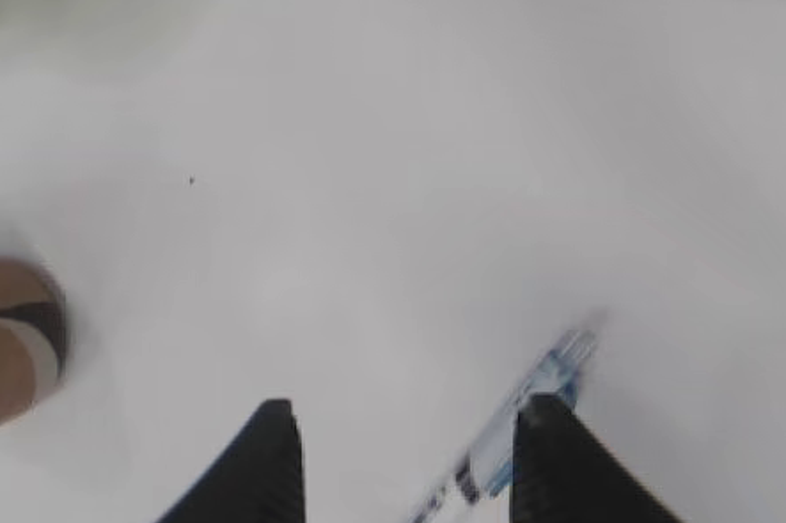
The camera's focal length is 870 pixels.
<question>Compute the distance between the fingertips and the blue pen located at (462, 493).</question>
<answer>~5.8 inches</answer>
